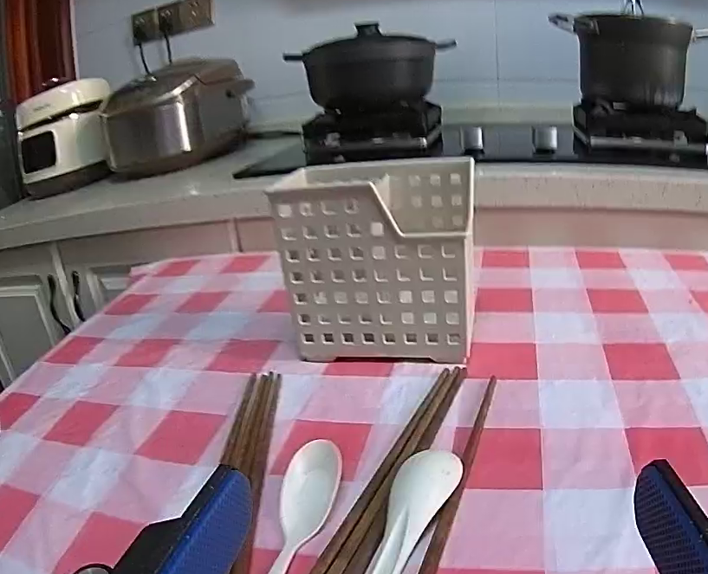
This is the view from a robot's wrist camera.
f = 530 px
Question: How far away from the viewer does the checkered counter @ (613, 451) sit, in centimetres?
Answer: 29.0 centimetres

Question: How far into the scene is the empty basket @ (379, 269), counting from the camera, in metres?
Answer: 0.395 metres

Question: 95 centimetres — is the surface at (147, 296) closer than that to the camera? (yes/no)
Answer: yes

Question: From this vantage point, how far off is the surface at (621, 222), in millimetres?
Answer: 591 millimetres

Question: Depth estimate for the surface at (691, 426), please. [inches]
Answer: 11.6 inches

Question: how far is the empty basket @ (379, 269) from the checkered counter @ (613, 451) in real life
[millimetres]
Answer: 208 millimetres

